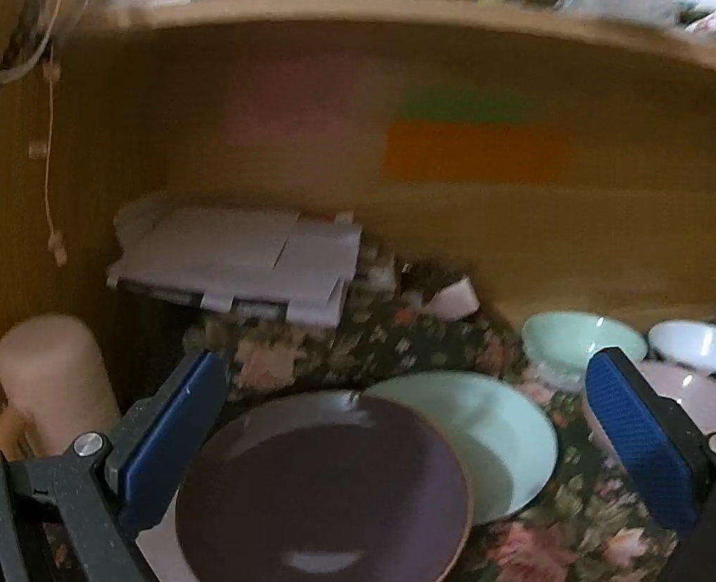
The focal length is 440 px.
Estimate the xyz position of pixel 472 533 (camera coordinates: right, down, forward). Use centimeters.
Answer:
(7.3, 17.2, 26.4)

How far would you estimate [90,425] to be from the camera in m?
0.24

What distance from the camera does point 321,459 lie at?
326 millimetres

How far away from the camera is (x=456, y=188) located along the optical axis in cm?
45.6

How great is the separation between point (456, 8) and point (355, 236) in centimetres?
23.5

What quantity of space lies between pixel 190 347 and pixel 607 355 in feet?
1.10

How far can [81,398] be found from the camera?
23.5cm

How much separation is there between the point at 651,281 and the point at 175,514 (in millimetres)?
579

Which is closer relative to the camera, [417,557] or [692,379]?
[417,557]

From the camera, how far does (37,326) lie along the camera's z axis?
0.799ft

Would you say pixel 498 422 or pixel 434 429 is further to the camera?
pixel 498 422

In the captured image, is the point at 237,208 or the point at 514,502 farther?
the point at 237,208

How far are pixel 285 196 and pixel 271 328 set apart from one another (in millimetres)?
177

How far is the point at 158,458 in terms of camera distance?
77mm

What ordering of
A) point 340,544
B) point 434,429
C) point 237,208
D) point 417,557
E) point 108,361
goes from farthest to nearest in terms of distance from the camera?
point 237,208 → point 108,361 → point 434,429 → point 340,544 → point 417,557

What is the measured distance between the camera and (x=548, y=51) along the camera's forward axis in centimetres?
28.3

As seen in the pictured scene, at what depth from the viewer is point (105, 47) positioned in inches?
11.76

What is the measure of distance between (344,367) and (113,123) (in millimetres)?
313

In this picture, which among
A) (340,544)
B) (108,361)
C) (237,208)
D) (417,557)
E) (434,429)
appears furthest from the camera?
(237,208)

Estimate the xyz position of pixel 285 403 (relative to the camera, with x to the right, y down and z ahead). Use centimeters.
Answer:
(-6.0, 9.2, 34.4)

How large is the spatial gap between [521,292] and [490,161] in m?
0.16

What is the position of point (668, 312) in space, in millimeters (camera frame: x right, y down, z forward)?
(425, 46, 493)

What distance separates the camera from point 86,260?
326mm
